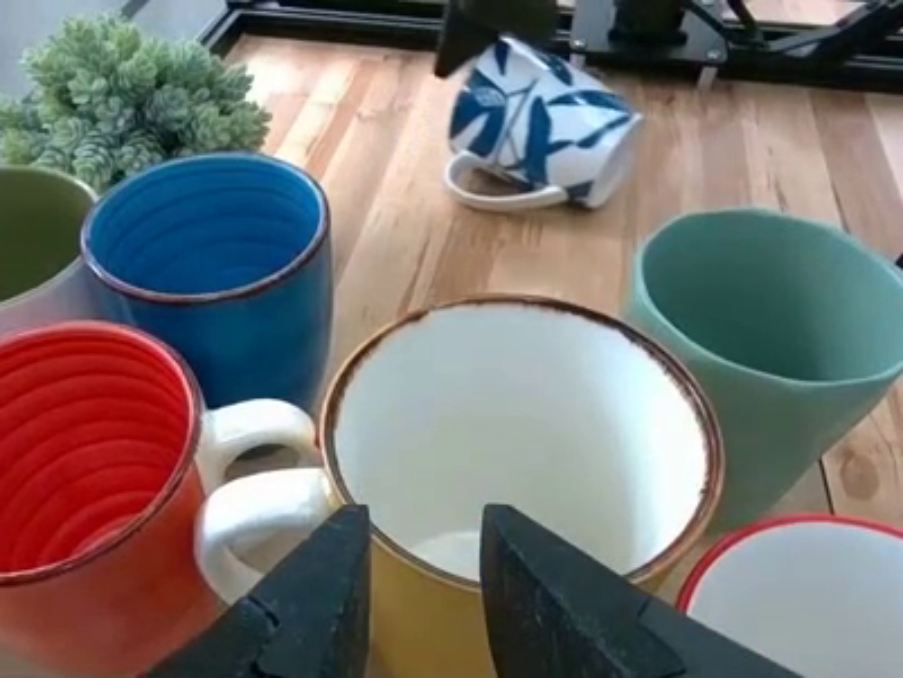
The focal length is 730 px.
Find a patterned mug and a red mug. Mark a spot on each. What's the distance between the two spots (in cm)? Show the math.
Patterned mug: pixel (546, 127), depth ≈ 44.8 cm
Red mug: pixel (55, 453), depth ≈ 23.6 cm
Offset in the image plane ≈ 28.4 cm
Depth offset = 44.8 - 23.6 = 21.2 cm
Distance = √(offset in the image plane² + depth offset²) = √(28.4² + 21.2²) = 35.4 cm
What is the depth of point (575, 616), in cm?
7.1
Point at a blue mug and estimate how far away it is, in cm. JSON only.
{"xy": [210, 233], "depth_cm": 29.0}
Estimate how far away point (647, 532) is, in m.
0.176
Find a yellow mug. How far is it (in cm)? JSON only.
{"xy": [505, 404], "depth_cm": 20.9}
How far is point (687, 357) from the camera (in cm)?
22.2
